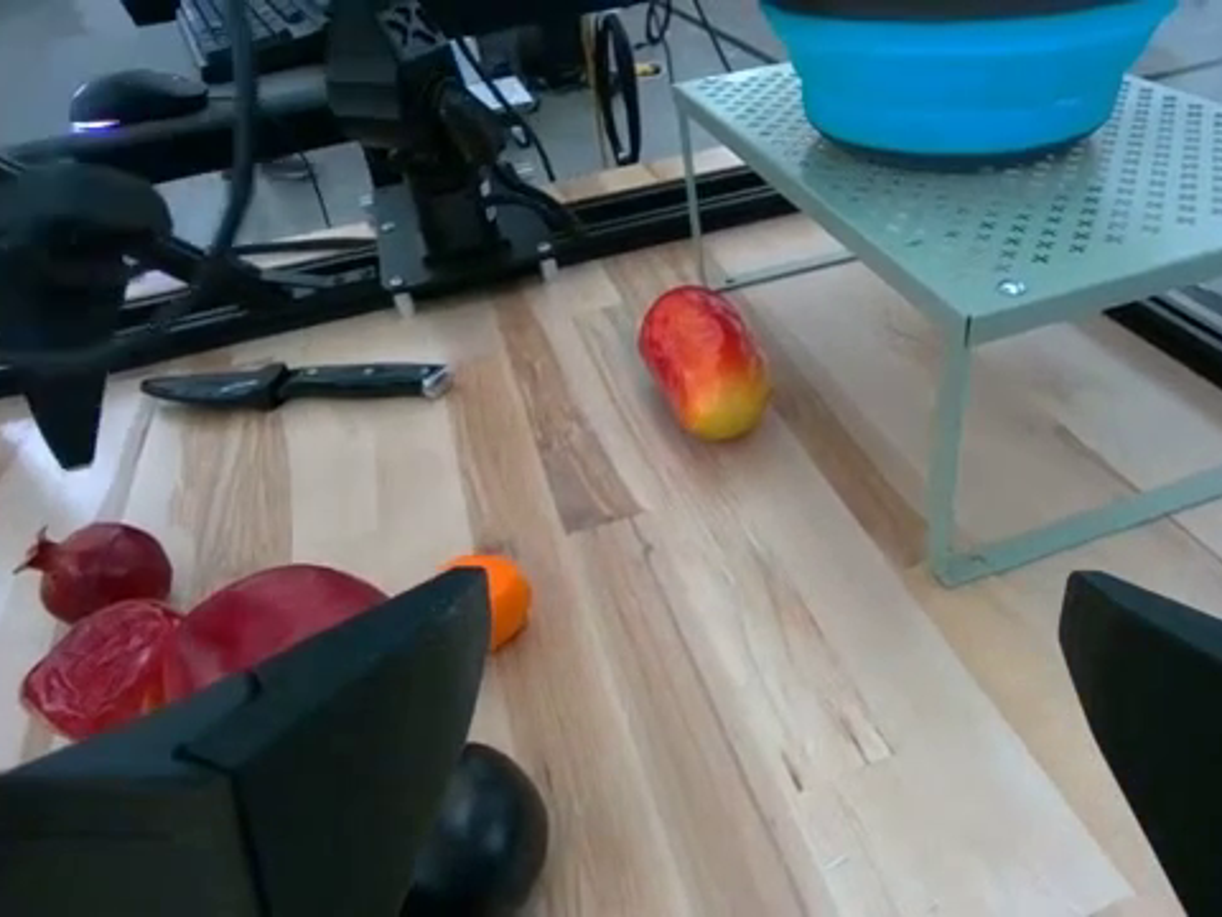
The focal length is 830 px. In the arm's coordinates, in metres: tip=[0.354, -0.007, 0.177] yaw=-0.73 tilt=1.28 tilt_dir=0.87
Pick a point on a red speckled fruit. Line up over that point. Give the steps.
Red speckled fruit: pixel (696, 345)
Going straight down, the gripper lands: below the picture
Error right in the picture: about -0.028 m
Error up in the picture: about 0.306 m
Picture right, in the arm's axes = (cos(yaw), sin(yaw)) = (cos(-0.73), sin(-0.73)) = (0.745, -0.667)
Picture up, in the arm's axes = (-sin(yaw), cos(yaw)) = (0.667, 0.745)
Move = error right * picture right + error up * picture up = -0.028 * (0.745, -0.667) + 0.306 * (0.667, 0.745) = (0.183, 0.247) m
Target = tip + move = (0.354, -0.007) + (0.183, 0.247) = (0.537, 0.240) m
Length of the move = sqrt(0.183^2 + 0.247^2) = 0.307 m
Lined up before the move (within 0.02 m)? 0.307 >= 0.02, so no
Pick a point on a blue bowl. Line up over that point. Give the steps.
Blue bowl: pixel (940, 90)
Going straight down, the gripper lands: below the picture
Error right in the picture: about 0.080 m
Error up in the picture: about 0.268 m
Picture right, in the arm's axes = (cos(yaw), sin(yaw)) = (cos(-0.73), sin(-0.73)) = (0.745, -0.667)
Picture up, in the arm's axes = (-sin(yaw), cos(yaw)) = (0.667, 0.745)
Move = error right * picture right + error up * picture up = 0.080 * (0.745, -0.667) + 0.268 * (0.667, 0.745) = (0.238, 0.146) m
Target = tip + move = (0.354, -0.007) + (0.238, 0.146) = (0.592, 0.139) m
Length of the move = sqrt(0.238^2 + 0.146^2) = 0.279 m
Lined up before the move (within 0.02 m)? 0.279 >= 0.02, so no
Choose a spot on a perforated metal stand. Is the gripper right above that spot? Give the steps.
Perforated metal stand: pixel (1200, 192)
Going straight down, the gripper lands: below the picture
Error right in the picture: about 0.181 m
Error up in the picture: about 0.251 m
Picture right, in the arm's axes = (cos(yaw), sin(yaw)) = (cos(-0.73), sin(-0.73)) = (0.745, -0.667)
Picture up, in the arm's axes = (-sin(yaw), cos(yaw)) = (0.667, 0.745)
Move = error right * picture right + error up * picture up = 0.181 * (0.745, -0.667) + 0.251 * (0.667, 0.745) = (0.302, 0.066) m
Target = tip + move = (0.354, -0.007) + (0.302, 0.066) = (0.656, 0.059) m
Length of the move = sqrt(0.302^2 + 0.066^2) = 0.309 m
Lined up (within 0.02 m)? 0.309 >= 0.02, so no
